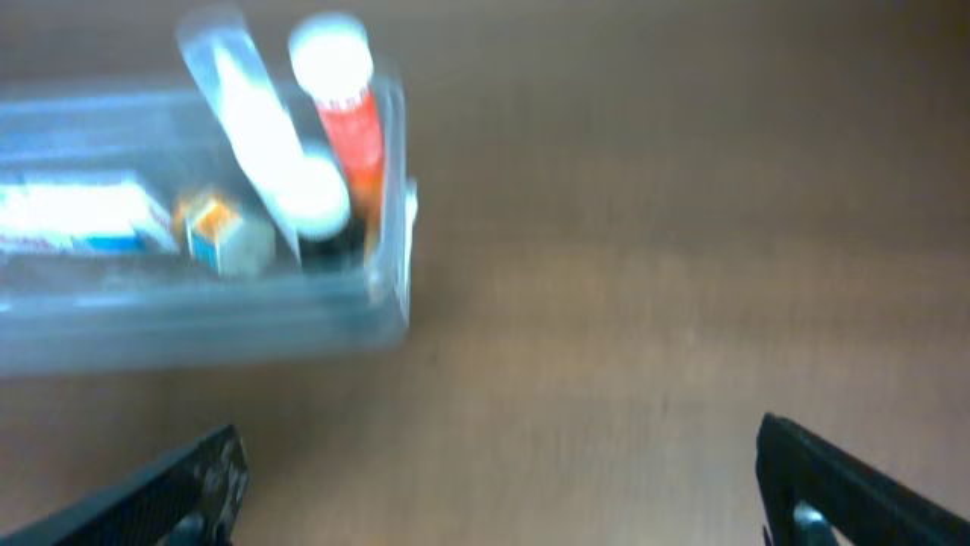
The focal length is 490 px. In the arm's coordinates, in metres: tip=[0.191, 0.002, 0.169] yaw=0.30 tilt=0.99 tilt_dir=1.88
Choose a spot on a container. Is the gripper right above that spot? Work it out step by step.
Container: at (132, 313)
Spot straight below the gripper: (489, 530)
Gap right in the image: about -0.161 m
Gap up in the image: about 0.080 m
Image right, in the arm's axes = (cos(yaw), sin(yaw)) = (cos(0.30), sin(0.30)) = (0.955, 0.296)
Image up, in the arm's axes = (-sin(yaw), cos(yaw)) = (-0.296, 0.955)
Move = gap right * image right + gap up * image up = -0.161 * (0.955, 0.296) + 0.080 * (-0.296, 0.955) = (-0.177, 0.029) m
Target = tip + move = (0.191, 0.002) + (-0.177, 0.029) = (0.014, 0.031) m
Length of the move = sqrt((-0.177)^2 + 0.029^2) = 0.179 m
Lined up (within 0.02 m)? 0.179 >= 0.02, so no
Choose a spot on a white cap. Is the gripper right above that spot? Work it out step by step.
White cap: at (331, 59)
Spot straight below the gripper: (489, 530)
Gap right in the image: about -0.068 m
Gap up in the image: about 0.174 m
Image right, in the arm's axes = (cos(yaw), sin(yaw)) = (cos(0.30), sin(0.30)) = (0.955, 0.296)
Image up, in the arm's axes = (-sin(yaw), cos(yaw)) = (-0.296, 0.955)
Move = gap right * image right + gap up * image up = -0.068 * (0.955, 0.296) + 0.174 * (-0.296, 0.955) = (-0.116, 0.146) m
Target = tip + move = (0.191, 0.002) + (-0.116, 0.146) = (0.075, 0.148) m
Length of the move = sqrt((-0.116)^2 + 0.146^2) = 0.186 m
Lined up (within 0.02 m)? 0.186 >= 0.02, so no
